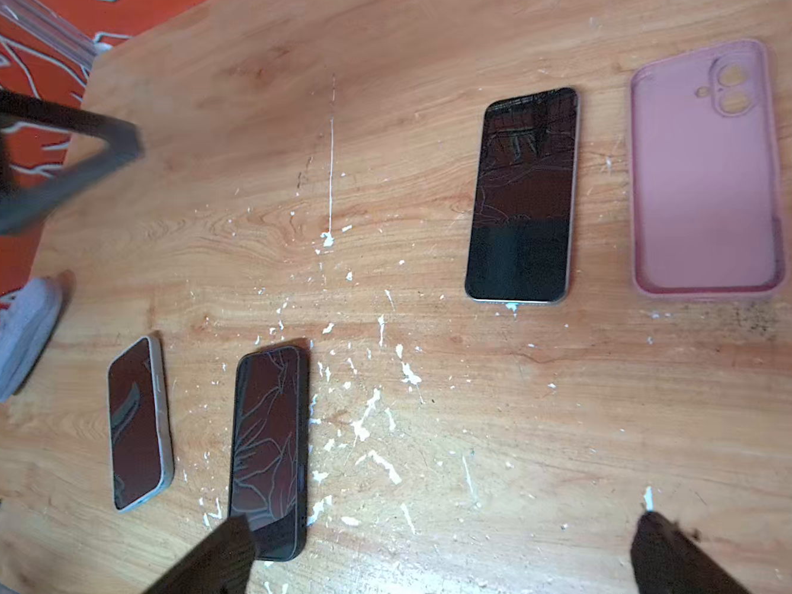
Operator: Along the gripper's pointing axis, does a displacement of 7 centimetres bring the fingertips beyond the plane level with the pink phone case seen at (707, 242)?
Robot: No
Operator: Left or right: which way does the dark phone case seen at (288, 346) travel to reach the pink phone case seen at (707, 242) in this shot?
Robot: right
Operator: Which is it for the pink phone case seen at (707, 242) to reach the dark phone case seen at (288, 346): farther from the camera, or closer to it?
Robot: farther
